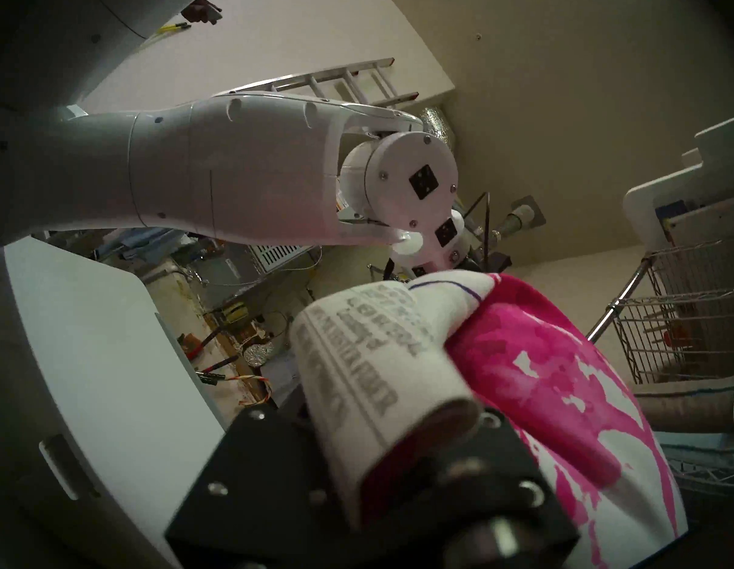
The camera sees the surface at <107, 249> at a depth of 140 cm.
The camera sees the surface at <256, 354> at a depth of 210 cm.
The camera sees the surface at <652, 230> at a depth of 70 cm.
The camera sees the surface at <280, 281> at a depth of 247 cm.
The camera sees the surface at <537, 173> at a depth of 222 cm.
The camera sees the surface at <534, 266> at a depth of 272 cm.
